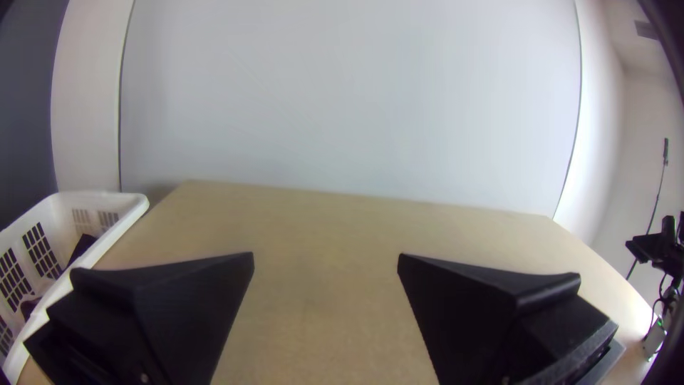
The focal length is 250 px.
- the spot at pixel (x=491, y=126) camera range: 655mm
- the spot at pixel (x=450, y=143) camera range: 670mm
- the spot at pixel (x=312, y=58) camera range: 562mm
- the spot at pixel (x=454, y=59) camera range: 571mm
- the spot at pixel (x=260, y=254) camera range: 316mm
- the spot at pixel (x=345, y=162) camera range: 673mm
